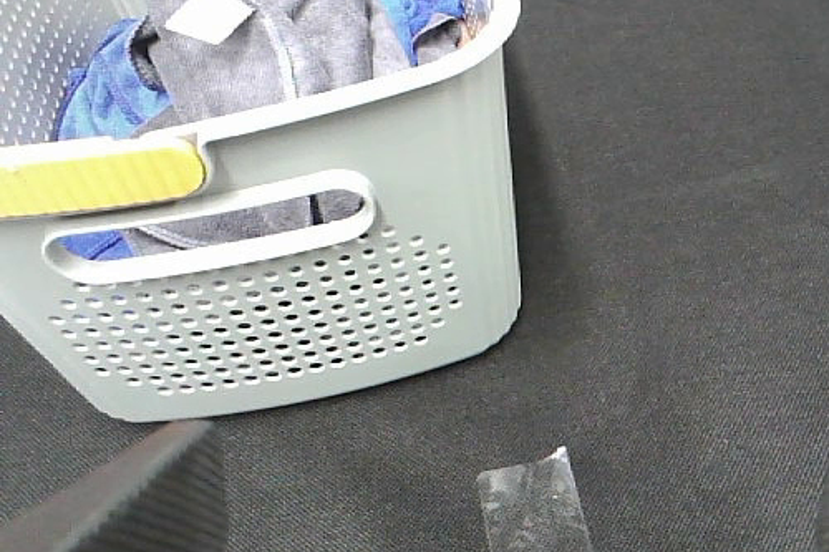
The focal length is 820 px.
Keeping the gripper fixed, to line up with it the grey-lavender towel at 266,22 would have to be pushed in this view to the right.
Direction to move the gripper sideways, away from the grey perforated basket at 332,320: right.
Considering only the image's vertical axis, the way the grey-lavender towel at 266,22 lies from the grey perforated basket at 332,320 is up.
